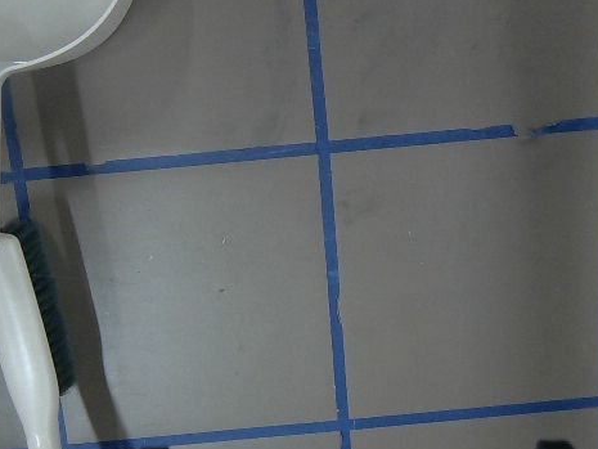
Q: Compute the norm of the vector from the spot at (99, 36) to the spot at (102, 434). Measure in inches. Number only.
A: 13.0
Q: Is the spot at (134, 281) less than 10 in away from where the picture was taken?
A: nope
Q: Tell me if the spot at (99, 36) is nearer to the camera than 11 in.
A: nope
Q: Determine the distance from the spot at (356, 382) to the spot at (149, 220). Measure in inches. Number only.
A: 8.8
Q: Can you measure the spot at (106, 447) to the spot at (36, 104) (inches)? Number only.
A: 11.6
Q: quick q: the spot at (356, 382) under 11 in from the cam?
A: nope
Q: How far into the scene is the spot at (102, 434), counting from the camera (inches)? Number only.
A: 20.3
